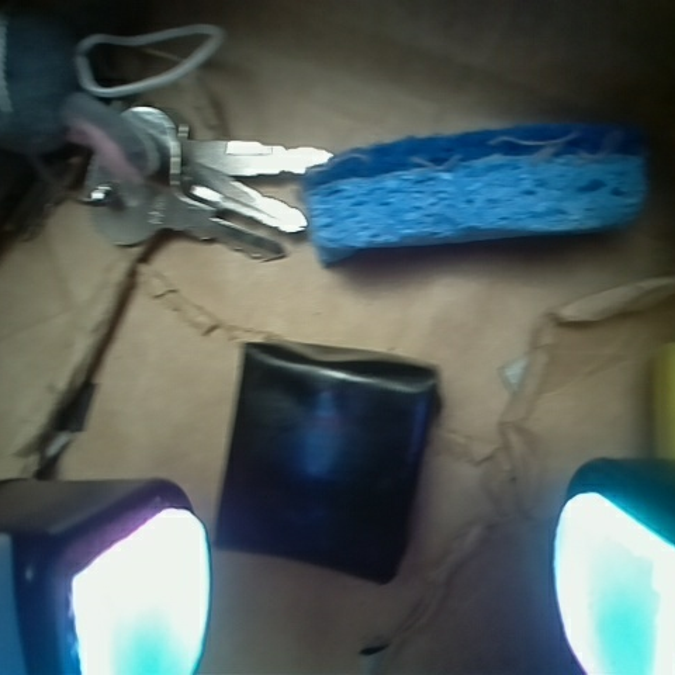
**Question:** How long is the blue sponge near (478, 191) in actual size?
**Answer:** Probably 67 millimeters.

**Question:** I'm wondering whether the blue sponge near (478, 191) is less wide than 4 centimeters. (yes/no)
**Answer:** Yes.

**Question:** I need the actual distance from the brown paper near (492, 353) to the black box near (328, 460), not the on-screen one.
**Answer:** Roughly 48 millimeters.

